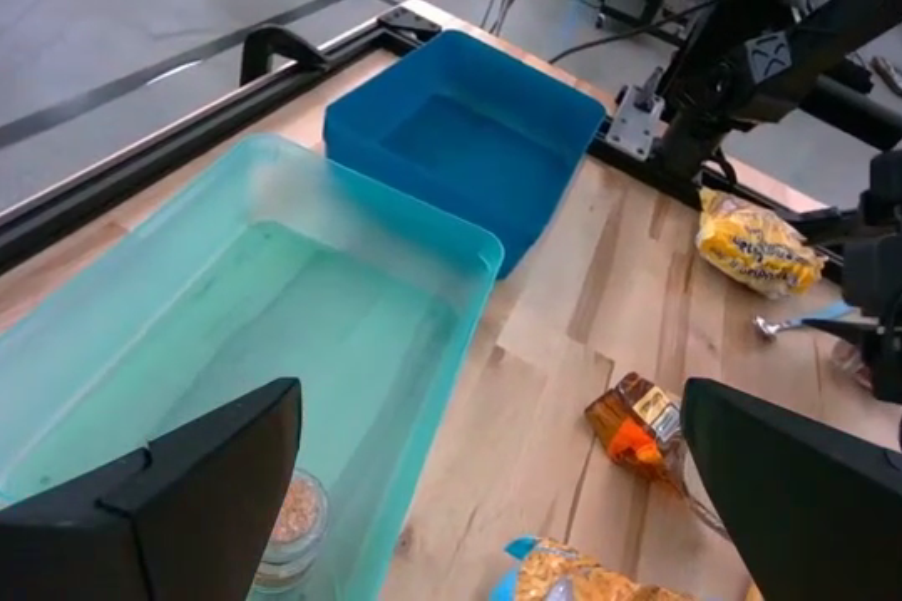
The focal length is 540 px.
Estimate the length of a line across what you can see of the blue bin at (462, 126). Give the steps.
Actual size ≈ 20.4 cm
Edges: (381, 72), (560, 197)
Size in the image = √((560 − 381)² + (197 − 72)²) = 218 px
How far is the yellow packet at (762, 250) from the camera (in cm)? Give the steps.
Actual size ≈ 12.0 cm
Edges: (700, 216), (817, 280)
Size in the image = √((817 − 700)² + (280 − 216)²) = 133 px
Distance = focal length × actual size ÷ size in the image = 540 × 12.0 ÷ 133 = 48.7 cm
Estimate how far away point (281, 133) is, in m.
0.47
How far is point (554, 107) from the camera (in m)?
0.57
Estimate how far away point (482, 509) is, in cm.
30.8
